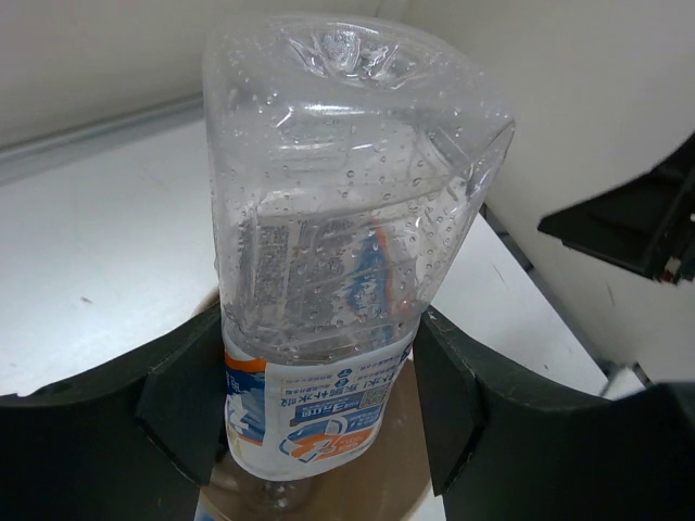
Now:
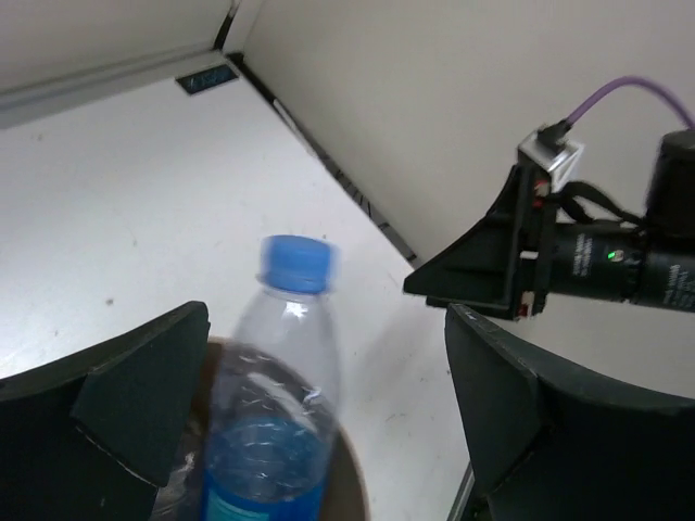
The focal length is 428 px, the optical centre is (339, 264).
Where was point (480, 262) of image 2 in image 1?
moved
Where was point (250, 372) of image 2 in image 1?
moved
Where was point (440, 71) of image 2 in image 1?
[569, 82]
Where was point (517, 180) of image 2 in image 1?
moved
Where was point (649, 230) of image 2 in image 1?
moved
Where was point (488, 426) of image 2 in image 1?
on the gripper
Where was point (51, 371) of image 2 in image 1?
on the gripper
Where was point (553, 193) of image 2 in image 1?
moved
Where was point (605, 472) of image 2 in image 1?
on the gripper
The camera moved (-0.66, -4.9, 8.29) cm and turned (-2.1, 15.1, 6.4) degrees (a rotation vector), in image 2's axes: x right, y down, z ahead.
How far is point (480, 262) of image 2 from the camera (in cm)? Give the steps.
Match in image 1: it moved, so can't triangulate
Depth ≈ 30.2 cm
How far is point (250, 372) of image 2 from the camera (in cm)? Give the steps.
Match in image 1: it moved, so can't triangulate
Depth ≈ 18.8 cm
